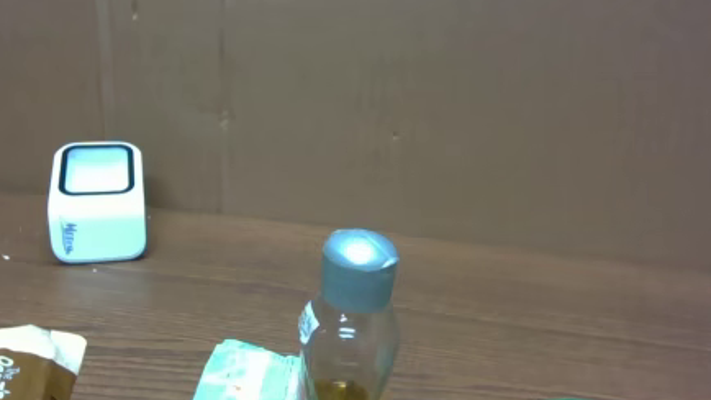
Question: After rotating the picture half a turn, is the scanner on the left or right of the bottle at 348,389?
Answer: right

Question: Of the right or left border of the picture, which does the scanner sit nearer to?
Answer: left

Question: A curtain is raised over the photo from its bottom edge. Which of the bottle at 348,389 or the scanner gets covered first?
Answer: the bottle

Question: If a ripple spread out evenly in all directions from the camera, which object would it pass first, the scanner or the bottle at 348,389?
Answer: the bottle

